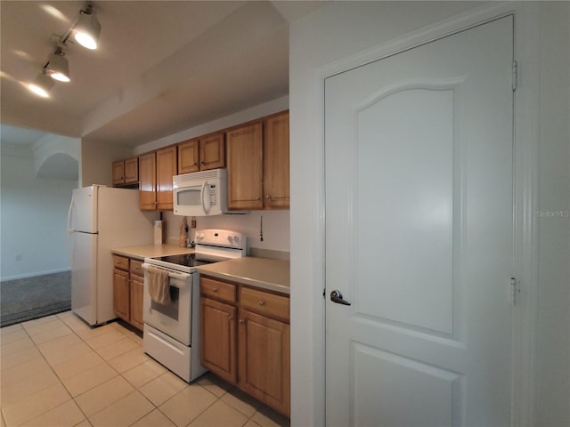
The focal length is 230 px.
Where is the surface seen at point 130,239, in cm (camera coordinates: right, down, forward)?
(-205, 35, 300)

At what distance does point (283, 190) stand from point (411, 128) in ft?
3.27

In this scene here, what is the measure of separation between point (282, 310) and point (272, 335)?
0.65 ft

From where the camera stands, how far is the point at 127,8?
141cm

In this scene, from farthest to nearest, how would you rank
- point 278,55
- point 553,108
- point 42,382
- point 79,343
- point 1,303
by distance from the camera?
point 1,303 → point 79,343 → point 42,382 → point 278,55 → point 553,108

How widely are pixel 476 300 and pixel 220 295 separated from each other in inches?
58.7

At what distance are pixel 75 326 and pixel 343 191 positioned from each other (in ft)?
11.5

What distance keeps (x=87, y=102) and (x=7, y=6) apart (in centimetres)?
133

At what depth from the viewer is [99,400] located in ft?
5.29

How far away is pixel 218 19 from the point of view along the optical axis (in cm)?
152

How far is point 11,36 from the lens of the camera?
5.28 feet

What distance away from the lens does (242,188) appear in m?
2.00

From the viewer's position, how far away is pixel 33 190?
4711 mm

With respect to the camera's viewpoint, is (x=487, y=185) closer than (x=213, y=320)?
Yes

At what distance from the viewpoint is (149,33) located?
1605 millimetres

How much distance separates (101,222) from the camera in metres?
2.71

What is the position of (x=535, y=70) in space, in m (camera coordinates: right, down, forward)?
(0.81, -0.46, 0.73)

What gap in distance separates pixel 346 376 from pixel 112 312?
9.92 feet

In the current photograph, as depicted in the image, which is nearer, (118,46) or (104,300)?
(118,46)

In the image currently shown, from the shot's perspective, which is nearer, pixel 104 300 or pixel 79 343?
pixel 79 343

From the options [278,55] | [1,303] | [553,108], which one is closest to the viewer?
[553,108]

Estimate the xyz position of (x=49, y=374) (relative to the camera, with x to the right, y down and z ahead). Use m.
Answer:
(-1.97, 1.34, 1.89)

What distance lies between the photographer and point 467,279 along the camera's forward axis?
2.73ft
